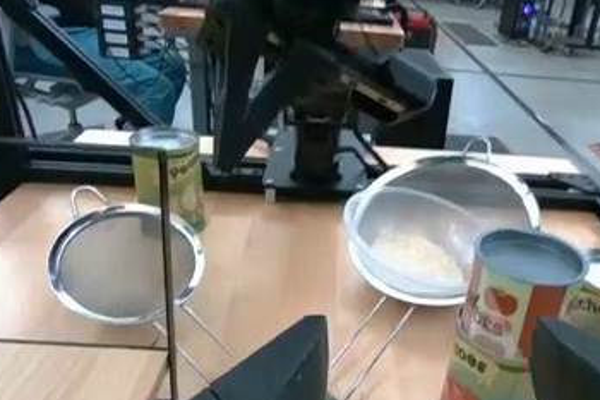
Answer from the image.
[request] If the items were listed from top to bottom as they appear in the image, would the labelled tomato can seen at (x=528, y=272) come after the yellow-green can seen at (x=182, y=160)?
[reply] Yes.
[request] Is the claim 'the labelled tomato can seen at (x=528, y=272) is nearer the camera than the yellow-green can seen at (x=182, y=160)' false?
[reply] No.
[request] If air were blown at the strainer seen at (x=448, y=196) from the photo's middle outward, which way would the strainer be pushed, right or left?
[reply] Right.
[request] Suppose the labelled tomato can seen at (x=528, y=272) and the yellow-green can seen at (x=182, y=160) switched positions. On which side of the labelled tomato can seen at (x=528, y=272) would the yellow-green can seen at (x=182, y=160) then be, left or right?
[reply] Right.
[request] If rows were numbered upward starting from the bottom edge, which of the strainer or the labelled tomato can seen at (x=528, y=272) would be in a higher-numbered row?
[reply] The strainer.
[request] If the arm drove the camera straight at either of the yellow-green can seen at (x=182, y=160) or the labelled tomato can seen at (x=528, y=272) at the same speed, which would leave more time to stop before impact?
[reply] The yellow-green can.
